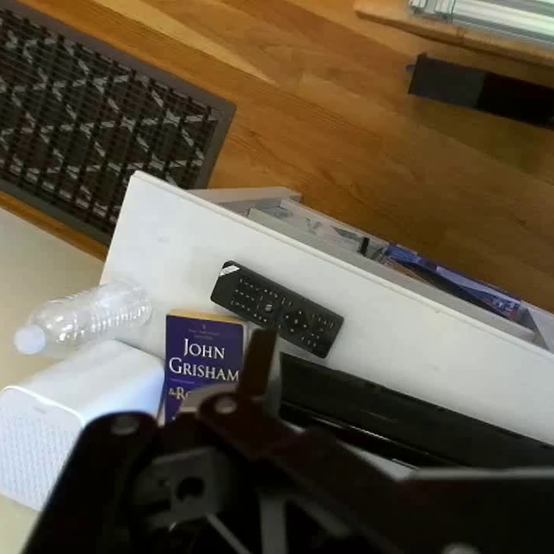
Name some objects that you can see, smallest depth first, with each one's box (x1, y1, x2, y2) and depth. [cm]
clear plastic bottle: [14, 280, 152, 358], 59.6 cm
black remote control: [211, 261, 343, 358], 68.7 cm
blue paperback book: [163, 311, 245, 422], 71.4 cm

